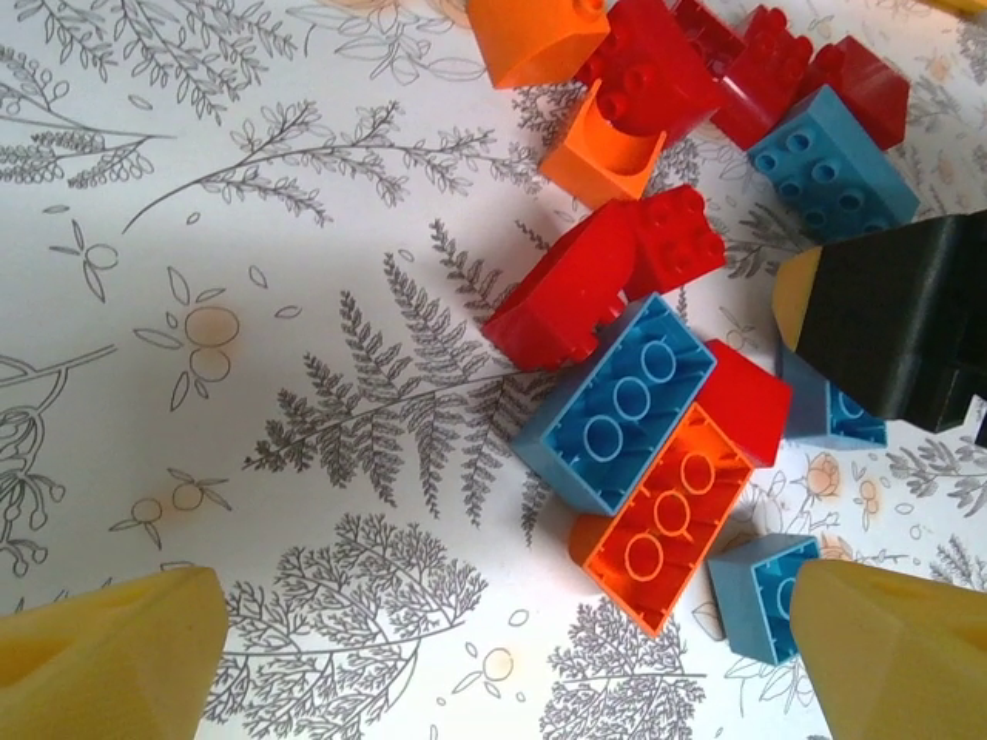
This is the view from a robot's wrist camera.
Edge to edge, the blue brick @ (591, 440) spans 0.035 m.
